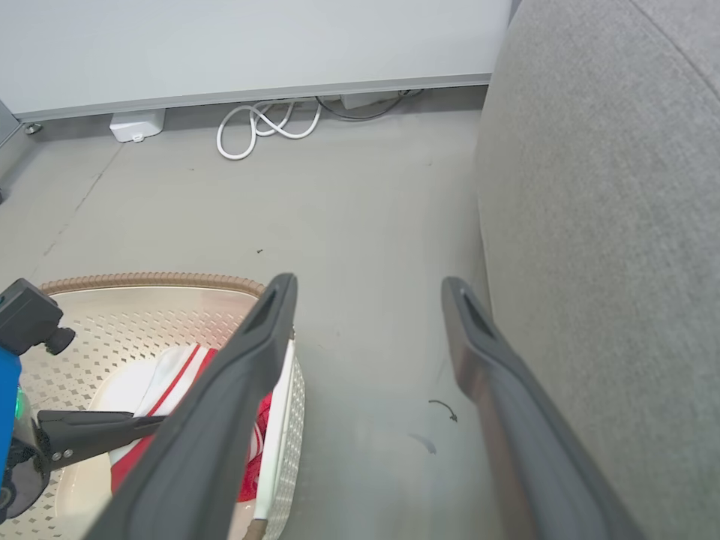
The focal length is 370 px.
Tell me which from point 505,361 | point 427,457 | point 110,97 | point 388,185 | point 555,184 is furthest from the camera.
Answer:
point 110,97

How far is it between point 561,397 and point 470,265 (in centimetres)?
32.5

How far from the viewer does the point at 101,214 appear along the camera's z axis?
62.2 centimetres

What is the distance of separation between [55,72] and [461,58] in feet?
2.300

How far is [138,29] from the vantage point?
0.566 m

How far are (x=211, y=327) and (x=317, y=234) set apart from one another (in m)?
0.224

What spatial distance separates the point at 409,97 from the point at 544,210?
0.601 meters

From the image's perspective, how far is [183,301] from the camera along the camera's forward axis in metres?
0.342

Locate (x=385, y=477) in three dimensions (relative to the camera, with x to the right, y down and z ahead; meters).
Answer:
(0.025, 0.205, 0.361)

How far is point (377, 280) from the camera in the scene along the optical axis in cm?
49.1

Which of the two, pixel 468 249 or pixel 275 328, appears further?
pixel 468 249

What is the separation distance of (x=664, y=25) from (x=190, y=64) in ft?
2.187

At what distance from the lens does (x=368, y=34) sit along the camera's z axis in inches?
22.09

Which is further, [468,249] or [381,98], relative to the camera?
[381,98]

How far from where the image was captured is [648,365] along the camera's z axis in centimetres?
12.0

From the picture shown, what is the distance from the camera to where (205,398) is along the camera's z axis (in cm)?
6.9

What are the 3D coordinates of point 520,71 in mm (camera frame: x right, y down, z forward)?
(118, -147, 262)

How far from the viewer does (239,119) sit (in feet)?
2.405

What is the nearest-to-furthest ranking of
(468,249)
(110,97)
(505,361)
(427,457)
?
(505,361) < (427,457) < (468,249) < (110,97)

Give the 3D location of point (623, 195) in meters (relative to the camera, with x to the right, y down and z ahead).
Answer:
(0.108, -0.031, 0.145)

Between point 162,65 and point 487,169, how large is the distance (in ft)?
1.922

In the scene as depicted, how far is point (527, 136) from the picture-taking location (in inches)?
9.33

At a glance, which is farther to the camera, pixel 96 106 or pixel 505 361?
pixel 96 106
